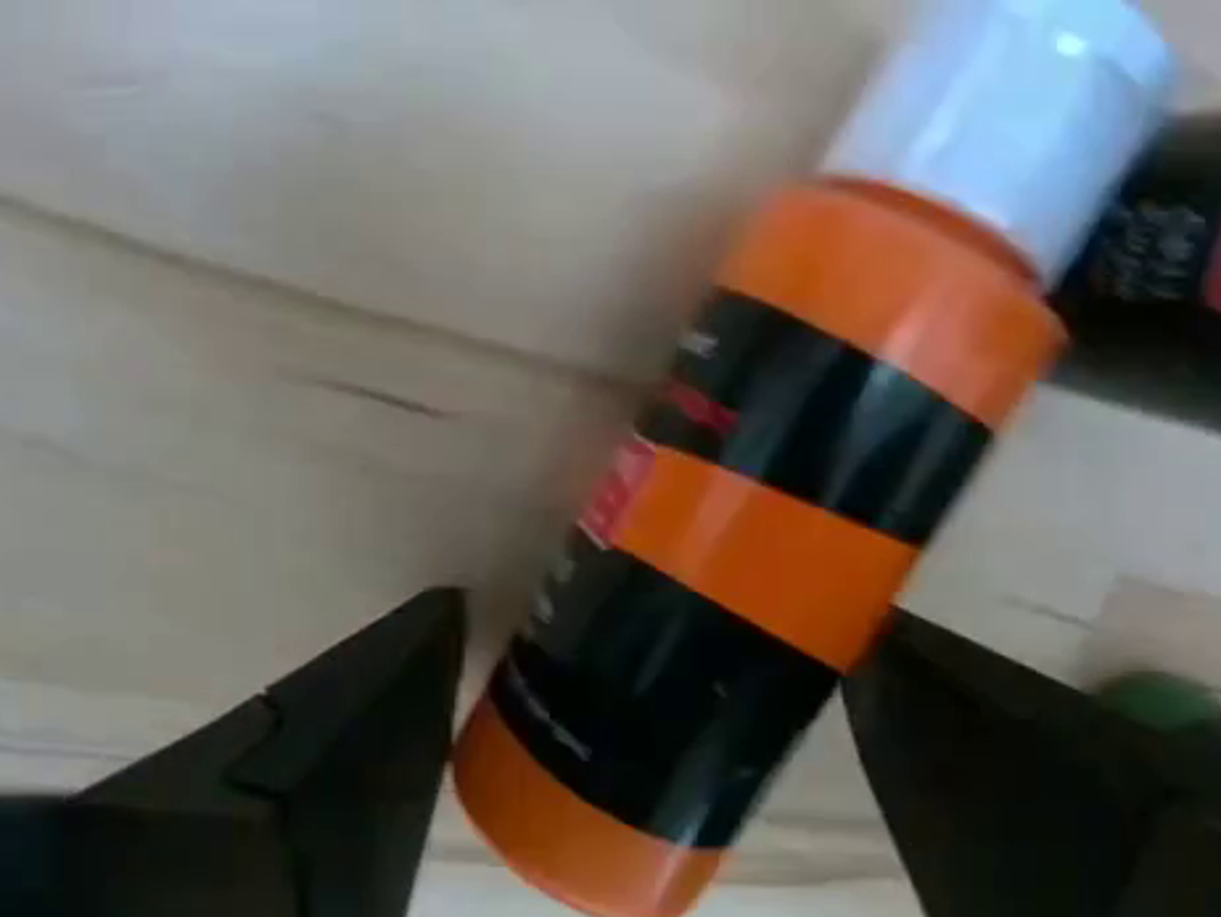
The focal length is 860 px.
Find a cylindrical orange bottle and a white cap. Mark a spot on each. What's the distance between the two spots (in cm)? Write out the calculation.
Cylindrical orange bottle: at (873, 342), depth ≈ 7.6 cm
White cap: at (1013, 101), depth ≈ 7.5 cm
Difference in the image plane ≈ 2.5 cm
Depth difference = 7.6 - 7.5 = 0.1 cm
Straight-line distance = sqrt(difference in the image plane^2 + depth difference^2) = sqrt(2.5^2 + 0.1^2) = 2.5 cm
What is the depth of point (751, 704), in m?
0.084
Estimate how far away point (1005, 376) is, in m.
0.079
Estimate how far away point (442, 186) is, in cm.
9.1
